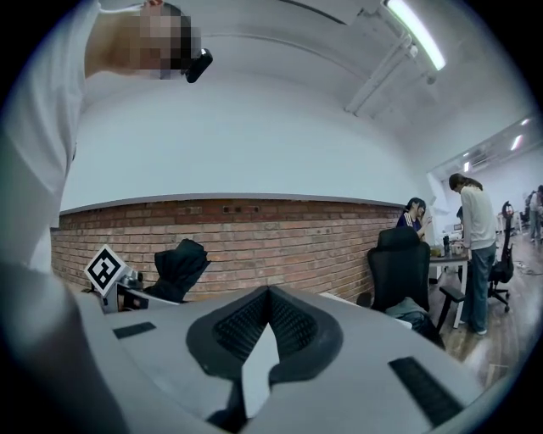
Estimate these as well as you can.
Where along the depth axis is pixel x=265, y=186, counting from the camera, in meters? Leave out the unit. 0.714
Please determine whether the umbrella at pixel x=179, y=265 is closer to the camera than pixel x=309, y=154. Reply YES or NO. YES.
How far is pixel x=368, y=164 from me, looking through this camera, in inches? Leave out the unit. 39.8
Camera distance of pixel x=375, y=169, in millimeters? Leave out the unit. 1029
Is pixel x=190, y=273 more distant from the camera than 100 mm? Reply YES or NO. YES.
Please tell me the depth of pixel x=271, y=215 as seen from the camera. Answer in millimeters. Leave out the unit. 824
